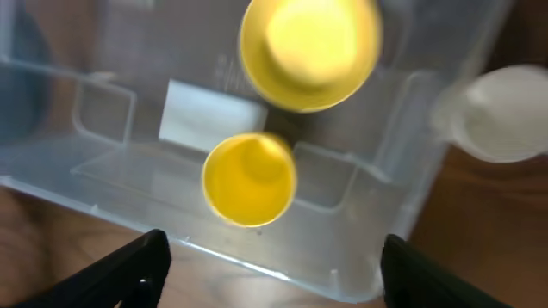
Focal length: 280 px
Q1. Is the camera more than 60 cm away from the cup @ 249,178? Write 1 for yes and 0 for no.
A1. 0

